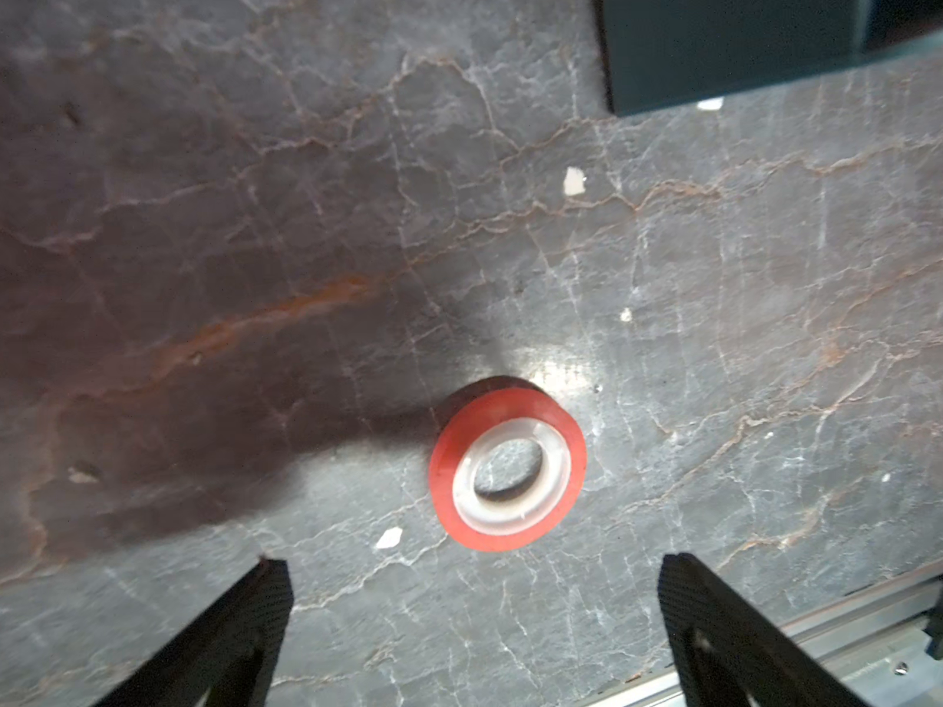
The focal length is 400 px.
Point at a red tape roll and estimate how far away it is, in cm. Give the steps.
Position in the image: (505, 416)
Edges: (448, 533), (561, 408)
Size in pixels = √((561 - 448)² + (533 - 408)²) = 169 px
Real size ≈ 5.1 cm
Distance = focal length · real size / size in pixels = 400 · 5.1 / 169 = 12.1 cm
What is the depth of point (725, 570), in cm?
18.9
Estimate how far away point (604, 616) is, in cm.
17.1
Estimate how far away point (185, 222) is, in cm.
8.8
